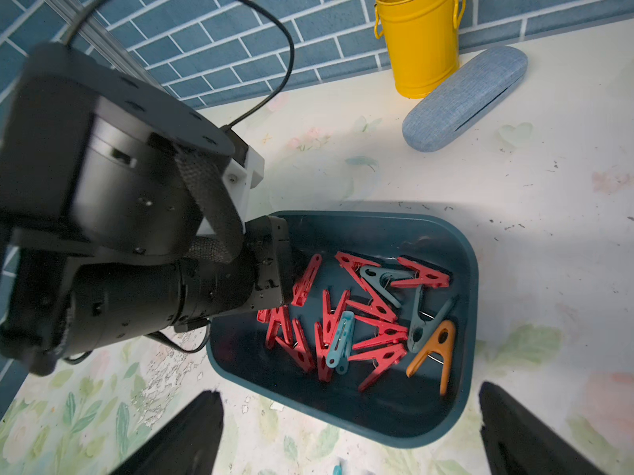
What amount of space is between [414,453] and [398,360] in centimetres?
6.8

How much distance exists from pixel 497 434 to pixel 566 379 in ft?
0.604

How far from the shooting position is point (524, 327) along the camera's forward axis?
0.697 feet

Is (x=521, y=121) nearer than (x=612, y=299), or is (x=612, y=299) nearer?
(x=612, y=299)

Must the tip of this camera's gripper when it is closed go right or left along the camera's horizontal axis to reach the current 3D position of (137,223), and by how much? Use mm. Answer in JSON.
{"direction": "left", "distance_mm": 86}

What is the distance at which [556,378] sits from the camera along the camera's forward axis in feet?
0.620

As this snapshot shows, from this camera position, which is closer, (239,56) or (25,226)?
(25,226)

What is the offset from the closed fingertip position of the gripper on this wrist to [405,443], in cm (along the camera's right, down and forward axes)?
(4.7, 7.0, 7.1)

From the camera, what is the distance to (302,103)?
0.514 m

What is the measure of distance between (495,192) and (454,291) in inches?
4.56

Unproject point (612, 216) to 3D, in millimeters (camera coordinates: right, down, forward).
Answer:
(268, -18, 216)

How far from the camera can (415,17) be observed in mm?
301

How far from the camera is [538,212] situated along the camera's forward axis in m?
0.246

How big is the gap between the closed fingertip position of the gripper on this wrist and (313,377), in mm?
198

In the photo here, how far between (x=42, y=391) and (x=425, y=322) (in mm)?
613

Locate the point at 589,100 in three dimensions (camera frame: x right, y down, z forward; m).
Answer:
(0.302, -0.142, 0.271)

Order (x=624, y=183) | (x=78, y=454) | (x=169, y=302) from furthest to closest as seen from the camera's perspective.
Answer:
(x=78, y=454) → (x=624, y=183) → (x=169, y=302)

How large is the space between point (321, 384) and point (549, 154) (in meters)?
0.329

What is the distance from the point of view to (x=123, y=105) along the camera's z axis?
110 mm

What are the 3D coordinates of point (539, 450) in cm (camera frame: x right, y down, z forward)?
(5.4, 4.8, 5.8)

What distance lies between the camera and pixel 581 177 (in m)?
0.242

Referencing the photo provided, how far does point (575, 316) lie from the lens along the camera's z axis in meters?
0.199

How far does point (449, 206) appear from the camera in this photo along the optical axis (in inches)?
11.50

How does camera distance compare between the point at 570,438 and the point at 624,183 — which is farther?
the point at 624,183

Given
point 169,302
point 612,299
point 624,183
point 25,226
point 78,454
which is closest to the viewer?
point 25,226

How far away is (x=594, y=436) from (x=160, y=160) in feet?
1.021

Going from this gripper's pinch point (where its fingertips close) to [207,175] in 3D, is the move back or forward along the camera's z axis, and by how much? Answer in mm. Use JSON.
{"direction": "forward", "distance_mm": 33}
